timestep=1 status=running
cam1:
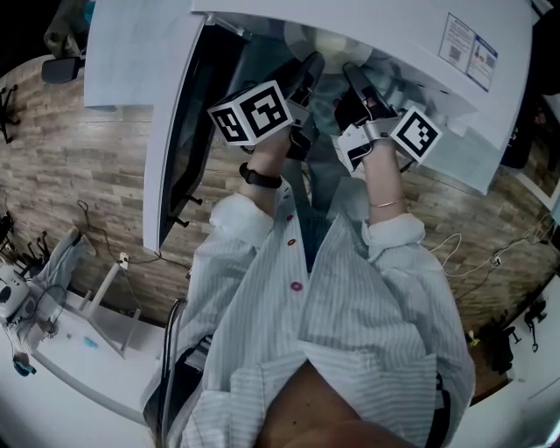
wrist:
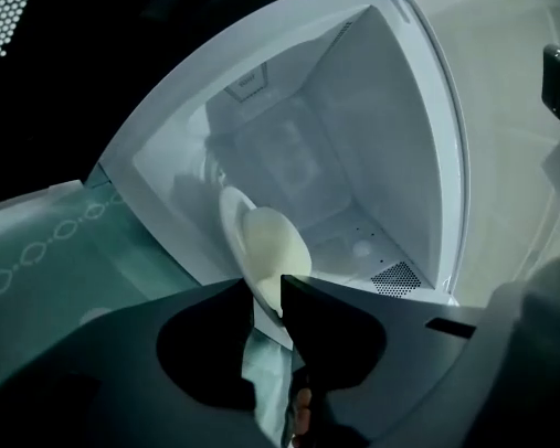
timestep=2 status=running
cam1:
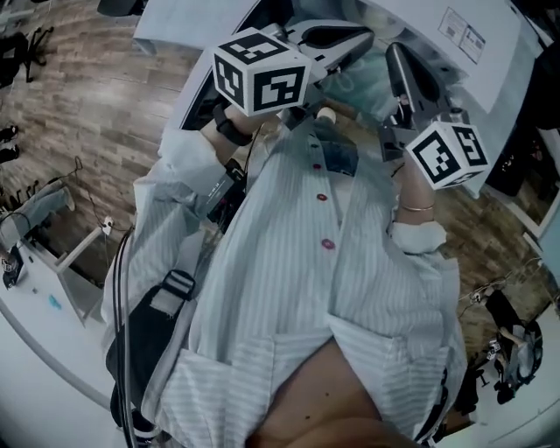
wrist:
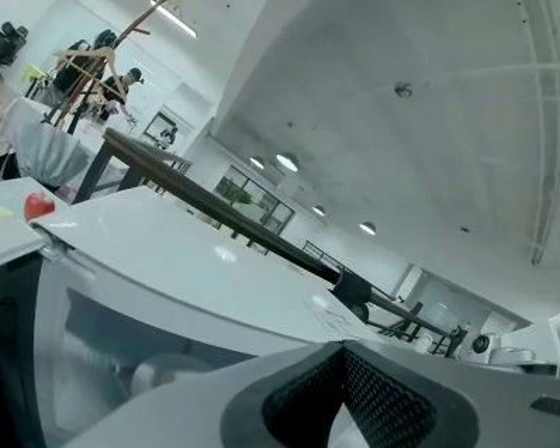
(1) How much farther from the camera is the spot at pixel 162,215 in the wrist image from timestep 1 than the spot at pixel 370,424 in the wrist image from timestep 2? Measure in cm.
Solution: 3.7 cm
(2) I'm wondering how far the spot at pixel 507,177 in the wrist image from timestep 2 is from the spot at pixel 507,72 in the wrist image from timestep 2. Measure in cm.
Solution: 127.5 cm
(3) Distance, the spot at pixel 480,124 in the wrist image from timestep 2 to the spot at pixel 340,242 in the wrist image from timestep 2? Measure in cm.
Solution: 363.7 cm
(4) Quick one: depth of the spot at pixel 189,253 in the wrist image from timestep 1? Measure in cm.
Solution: 12.3 cm
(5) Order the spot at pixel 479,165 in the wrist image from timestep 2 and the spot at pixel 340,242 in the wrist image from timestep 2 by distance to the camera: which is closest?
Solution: the spot at pixel 479,165 in the wrist image from timestep 2
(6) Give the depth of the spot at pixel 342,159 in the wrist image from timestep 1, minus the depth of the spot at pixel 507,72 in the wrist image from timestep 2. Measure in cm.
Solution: -57.4 cm
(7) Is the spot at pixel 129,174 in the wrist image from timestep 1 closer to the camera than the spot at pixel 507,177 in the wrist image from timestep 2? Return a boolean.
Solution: true
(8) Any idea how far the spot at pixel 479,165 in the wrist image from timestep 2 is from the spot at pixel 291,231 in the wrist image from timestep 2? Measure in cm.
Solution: 395.9 cm
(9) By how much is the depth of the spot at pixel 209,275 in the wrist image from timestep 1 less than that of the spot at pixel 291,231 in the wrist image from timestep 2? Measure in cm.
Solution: 491.5 cm
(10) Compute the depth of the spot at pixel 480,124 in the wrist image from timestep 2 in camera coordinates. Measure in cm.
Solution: 142.1 cm
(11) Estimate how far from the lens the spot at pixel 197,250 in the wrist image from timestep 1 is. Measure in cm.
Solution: 12.3 cm
